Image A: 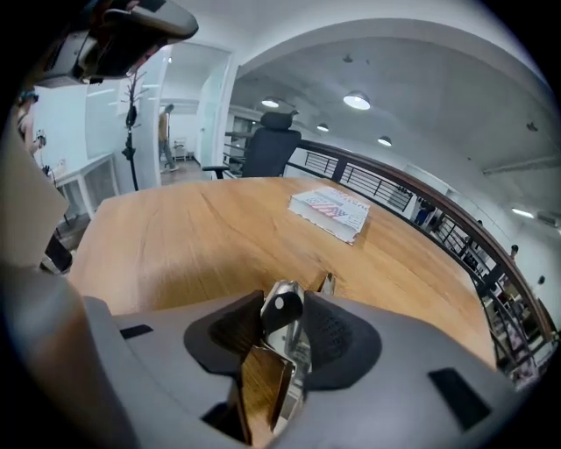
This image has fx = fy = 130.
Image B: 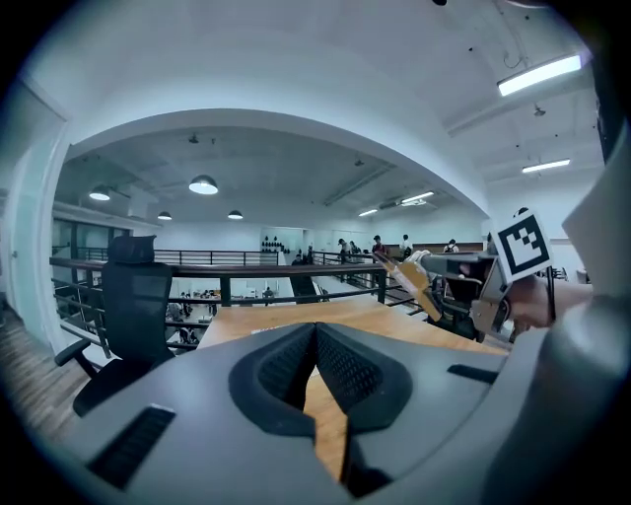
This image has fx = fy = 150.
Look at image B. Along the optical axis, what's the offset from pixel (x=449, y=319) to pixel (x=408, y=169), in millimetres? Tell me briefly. 490 millimeters, approximately.
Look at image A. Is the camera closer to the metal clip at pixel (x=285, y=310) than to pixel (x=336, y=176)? yes
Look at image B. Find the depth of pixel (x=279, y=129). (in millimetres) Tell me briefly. Estimated at 1140 millimeters.
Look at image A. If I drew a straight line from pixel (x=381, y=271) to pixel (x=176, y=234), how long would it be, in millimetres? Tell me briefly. Looks like 356 millimeters.
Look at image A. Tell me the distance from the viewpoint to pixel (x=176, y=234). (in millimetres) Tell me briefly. Depth: 176 millimeters.
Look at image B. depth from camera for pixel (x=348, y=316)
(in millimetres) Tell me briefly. 760 millimeters from the camera.
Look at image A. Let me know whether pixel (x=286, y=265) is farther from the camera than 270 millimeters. no
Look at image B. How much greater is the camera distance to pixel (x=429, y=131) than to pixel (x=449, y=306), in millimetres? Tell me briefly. Approximately 553 millimeters.
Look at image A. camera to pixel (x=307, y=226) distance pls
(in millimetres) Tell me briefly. The camera is 273 millimeters from pixel (x=307, y=226).
